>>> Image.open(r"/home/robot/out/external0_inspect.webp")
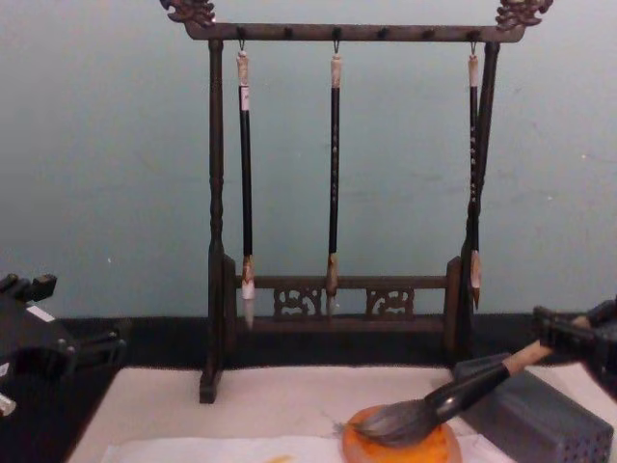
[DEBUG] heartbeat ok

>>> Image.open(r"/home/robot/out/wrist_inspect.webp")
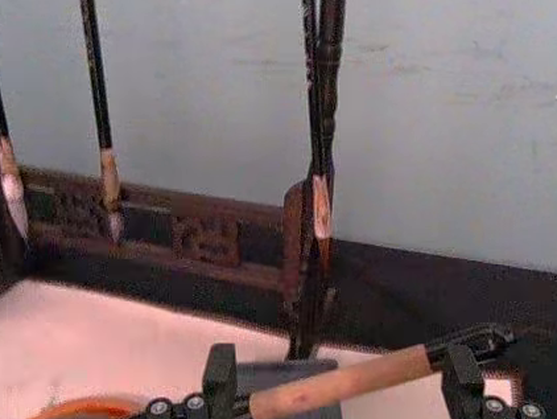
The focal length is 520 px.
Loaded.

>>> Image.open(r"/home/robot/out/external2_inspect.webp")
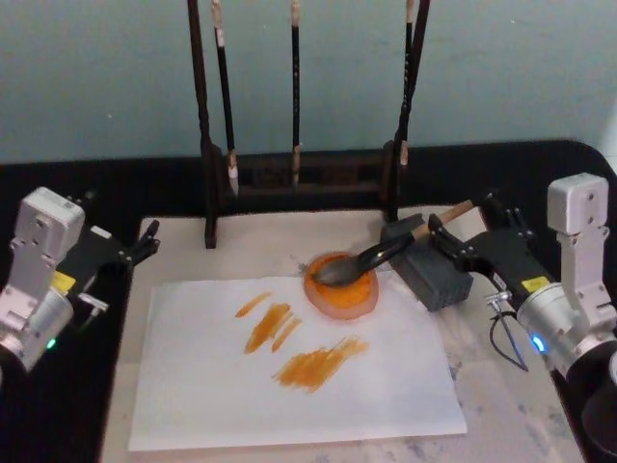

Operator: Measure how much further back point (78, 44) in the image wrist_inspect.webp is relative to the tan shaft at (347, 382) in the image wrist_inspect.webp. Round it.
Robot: 29 cm.
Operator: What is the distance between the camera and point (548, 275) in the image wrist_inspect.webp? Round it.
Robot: 43 cm.
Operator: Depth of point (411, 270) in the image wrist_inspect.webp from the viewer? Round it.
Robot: 45 cm.
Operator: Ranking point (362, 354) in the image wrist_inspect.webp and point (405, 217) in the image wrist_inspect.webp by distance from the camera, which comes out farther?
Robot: Point (405, 217) in the image wrist_inspect.webp.
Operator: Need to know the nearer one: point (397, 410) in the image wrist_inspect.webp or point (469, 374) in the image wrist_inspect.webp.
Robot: Point (469, 374) in the image wrist_inspect.webp.
